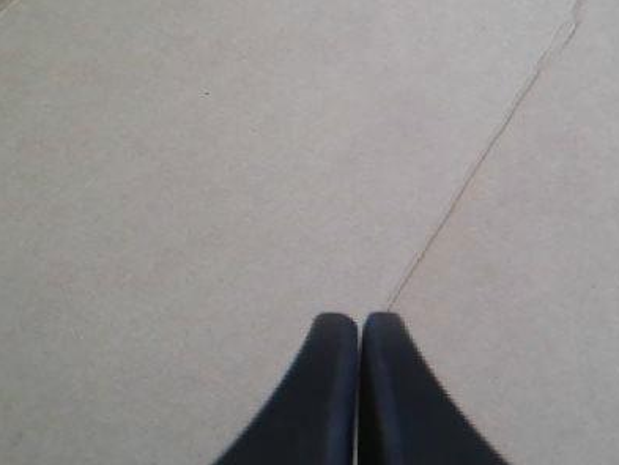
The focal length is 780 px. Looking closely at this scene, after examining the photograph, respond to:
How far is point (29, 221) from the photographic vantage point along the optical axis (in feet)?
0.90

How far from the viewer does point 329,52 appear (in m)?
0.31

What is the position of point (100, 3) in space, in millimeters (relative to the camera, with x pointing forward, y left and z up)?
(313, 84, 92)

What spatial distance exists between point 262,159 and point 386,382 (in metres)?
0.18

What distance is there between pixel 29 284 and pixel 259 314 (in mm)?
77

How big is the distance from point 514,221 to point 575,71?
74mm

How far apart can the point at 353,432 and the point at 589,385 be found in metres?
0.16

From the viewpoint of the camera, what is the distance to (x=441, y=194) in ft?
0.89

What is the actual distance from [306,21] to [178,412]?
16.0cm

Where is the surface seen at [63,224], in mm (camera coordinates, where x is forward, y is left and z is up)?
(272, 84, 3)

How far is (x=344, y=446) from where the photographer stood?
88 millimetres

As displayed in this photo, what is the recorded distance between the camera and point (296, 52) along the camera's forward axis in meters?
0.30

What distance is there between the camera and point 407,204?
0.27 meters

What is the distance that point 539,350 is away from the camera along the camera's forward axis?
0.25 m

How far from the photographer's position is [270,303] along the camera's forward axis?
0.826 ft

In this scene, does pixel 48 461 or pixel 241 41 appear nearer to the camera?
pixel 48 461

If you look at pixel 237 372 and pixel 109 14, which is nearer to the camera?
pixel 237 372

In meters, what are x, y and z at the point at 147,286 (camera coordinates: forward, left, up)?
(0.259, 0.053, -0.017)

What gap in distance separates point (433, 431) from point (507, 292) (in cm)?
17.7

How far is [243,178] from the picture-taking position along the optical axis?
10.65 inches
